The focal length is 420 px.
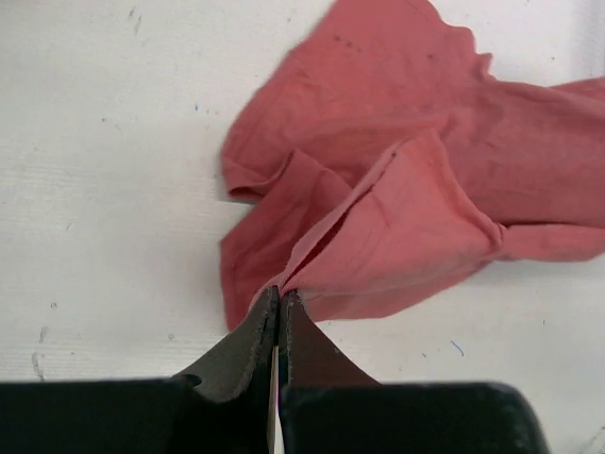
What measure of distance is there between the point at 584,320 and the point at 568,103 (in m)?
0.284

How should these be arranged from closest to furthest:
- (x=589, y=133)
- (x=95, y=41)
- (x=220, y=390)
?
(x=220, y=390) < (x=95, y=41) < (x=589, y=133)

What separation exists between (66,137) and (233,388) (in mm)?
334

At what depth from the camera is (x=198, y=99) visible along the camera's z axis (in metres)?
0.372

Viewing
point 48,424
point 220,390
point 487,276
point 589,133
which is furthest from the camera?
point 487,276

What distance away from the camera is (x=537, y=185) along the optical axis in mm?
413

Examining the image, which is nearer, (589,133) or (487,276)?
(589,133)

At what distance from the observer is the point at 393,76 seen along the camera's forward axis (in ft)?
1.462

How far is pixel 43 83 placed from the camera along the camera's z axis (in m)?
0.329

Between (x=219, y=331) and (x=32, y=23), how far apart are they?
29.3cm

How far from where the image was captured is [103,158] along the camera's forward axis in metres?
0.340

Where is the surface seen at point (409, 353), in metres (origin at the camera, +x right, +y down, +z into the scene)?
(0.111, 0.131, 0.428)

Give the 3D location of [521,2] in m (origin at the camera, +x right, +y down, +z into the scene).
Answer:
(0.287, -0.294, 0.532)

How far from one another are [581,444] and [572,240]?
0.279 meters

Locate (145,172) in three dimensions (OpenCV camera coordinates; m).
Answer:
(-0.133, -0.046, 0.350)

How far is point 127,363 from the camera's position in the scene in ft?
1.096

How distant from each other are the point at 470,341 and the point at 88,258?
1.288ft

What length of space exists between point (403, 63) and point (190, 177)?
0.264 meters

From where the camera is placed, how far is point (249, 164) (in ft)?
1.258

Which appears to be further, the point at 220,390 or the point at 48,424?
the point at 220,390

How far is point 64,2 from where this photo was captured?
33.9cm

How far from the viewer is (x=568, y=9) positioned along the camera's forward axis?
0.564 meters

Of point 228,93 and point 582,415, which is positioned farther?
point 582,415
